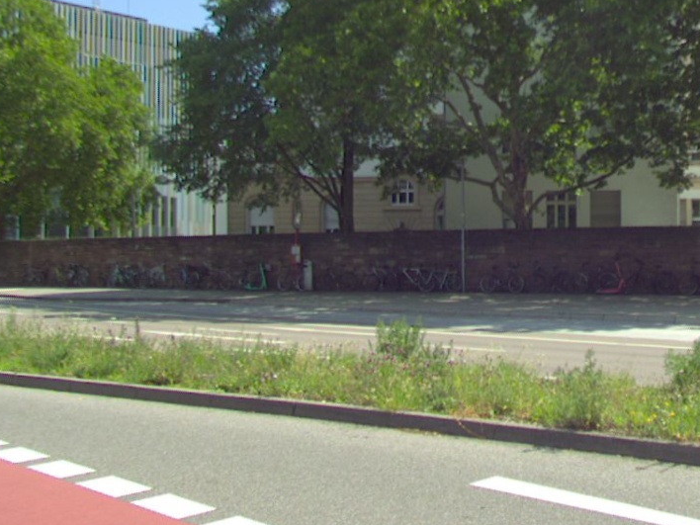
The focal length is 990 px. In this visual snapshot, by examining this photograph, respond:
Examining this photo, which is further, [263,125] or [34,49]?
[34,49]

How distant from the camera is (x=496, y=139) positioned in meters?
36.4

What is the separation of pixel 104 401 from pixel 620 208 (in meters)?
36.5

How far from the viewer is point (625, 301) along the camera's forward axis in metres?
29.8

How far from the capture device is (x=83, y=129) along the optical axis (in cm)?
5486

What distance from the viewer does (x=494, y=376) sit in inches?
362

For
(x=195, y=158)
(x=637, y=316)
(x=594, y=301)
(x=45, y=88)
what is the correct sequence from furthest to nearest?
(x=45, y=88), (x=195, y=158), (x=594, y=301), (x=637, y=316)

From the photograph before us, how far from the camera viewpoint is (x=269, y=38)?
3490cm

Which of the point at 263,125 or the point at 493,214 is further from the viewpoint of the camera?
the point at 493,214

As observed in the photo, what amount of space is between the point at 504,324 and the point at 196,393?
15.5 meters

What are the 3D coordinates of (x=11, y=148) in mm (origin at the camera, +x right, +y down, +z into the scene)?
(-17103, -5743, 53602)

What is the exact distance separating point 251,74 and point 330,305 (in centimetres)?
917

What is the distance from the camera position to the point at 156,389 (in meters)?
9.73

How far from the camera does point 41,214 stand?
5682cm

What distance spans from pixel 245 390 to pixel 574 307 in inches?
735

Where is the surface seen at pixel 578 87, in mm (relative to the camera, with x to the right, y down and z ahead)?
(6146, -4570, 25757)

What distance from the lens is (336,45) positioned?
33030mm

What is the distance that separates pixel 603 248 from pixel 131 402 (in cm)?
2487

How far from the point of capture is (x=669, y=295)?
30632mm

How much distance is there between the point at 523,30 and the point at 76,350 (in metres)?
17.5

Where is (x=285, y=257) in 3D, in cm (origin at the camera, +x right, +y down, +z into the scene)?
(-250, -20, 4048)

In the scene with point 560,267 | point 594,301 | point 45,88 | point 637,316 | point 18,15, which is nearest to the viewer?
point 637,316

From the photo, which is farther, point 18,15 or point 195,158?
point 18,15
